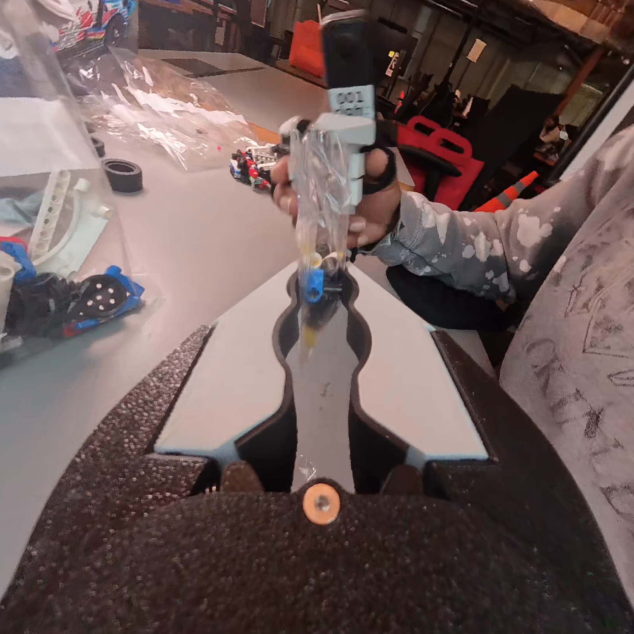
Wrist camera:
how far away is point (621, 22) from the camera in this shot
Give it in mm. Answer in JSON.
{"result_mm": 4225}

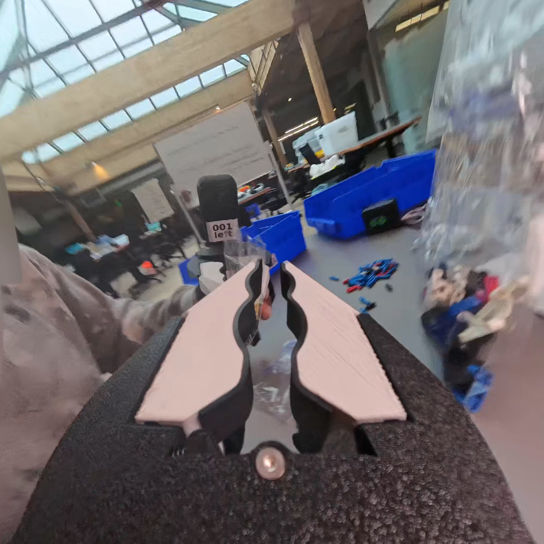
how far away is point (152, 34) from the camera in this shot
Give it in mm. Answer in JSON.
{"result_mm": 5330}

